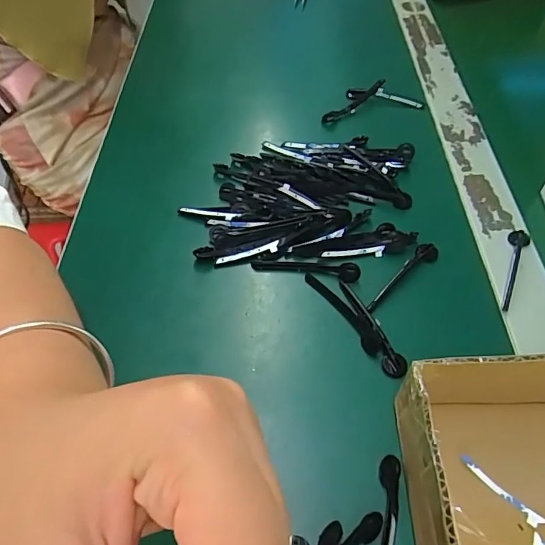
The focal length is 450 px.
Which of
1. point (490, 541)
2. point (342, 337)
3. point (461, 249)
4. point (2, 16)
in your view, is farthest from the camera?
point (2, 16)

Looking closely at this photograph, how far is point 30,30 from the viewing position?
523 mm

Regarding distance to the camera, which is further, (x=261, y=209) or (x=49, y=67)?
(x=49, y=67)

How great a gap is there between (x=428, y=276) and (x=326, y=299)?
2.89 inches

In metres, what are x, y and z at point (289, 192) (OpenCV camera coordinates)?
(0.013, -0.060, 0.343)

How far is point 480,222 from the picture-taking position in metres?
0.335

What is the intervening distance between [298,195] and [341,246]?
0.180ft

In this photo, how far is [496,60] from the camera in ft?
2.264

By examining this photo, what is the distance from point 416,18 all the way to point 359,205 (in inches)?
12.87

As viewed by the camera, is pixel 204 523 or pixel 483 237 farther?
pixel 483 237

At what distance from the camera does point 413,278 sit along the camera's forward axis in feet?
0.993

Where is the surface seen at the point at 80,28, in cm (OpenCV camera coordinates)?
(-23.1, -29.3, 55.6)

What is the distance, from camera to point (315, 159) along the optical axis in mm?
371

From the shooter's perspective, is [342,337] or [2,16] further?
[2,16]

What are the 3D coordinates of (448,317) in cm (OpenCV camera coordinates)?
(11.6, 3.0, 29.4)

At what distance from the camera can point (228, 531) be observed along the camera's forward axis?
94mm

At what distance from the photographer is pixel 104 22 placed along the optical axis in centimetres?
67.6

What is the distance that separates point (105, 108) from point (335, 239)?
1.702 feet

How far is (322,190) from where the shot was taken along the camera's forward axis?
13.75 inches

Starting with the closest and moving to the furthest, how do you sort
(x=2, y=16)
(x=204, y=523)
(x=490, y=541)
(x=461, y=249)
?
(x=204, y=523), (x=490, y=541), (x=461, y=249), (x=2, y=16)

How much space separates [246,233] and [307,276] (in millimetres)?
56

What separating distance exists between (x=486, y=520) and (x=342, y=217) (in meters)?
0.209

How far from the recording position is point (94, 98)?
672mm
